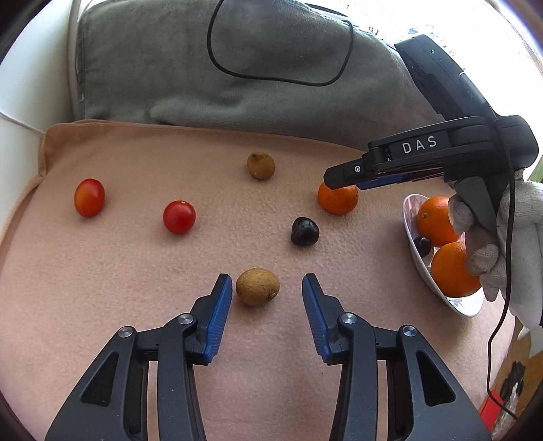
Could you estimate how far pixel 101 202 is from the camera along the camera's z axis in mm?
137

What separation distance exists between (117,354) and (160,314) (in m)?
0.058

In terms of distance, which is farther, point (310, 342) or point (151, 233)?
point (151, 233)

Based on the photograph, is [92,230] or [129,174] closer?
[92,230]

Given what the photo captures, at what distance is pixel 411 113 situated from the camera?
0.230 metres

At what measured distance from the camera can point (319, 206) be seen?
20.5cm

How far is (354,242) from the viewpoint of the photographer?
0.187 meters

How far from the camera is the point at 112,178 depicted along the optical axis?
0.533ft

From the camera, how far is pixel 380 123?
23.9cm

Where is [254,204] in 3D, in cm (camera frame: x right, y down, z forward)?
(-1.2, -1.9, 18.6)

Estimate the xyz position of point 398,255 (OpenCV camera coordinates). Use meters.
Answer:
(0.140, 0.033, 0.191)

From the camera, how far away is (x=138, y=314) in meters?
0.103

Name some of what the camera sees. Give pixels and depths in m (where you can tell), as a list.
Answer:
- dark cherry (304, 231): 0.162 m
- floral plate (412, 233)
- mandarin (338, 198): 0.187 m
- brown longan (257, 286): 0.120 m
- peach blanket (135, 265): 0.123 m

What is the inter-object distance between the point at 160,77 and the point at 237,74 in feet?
0.351

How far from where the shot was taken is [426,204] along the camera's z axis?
0.657ft

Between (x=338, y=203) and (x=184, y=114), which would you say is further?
(x=184, y=114)

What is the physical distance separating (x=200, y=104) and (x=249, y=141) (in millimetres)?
77

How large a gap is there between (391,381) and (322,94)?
26.2 cm
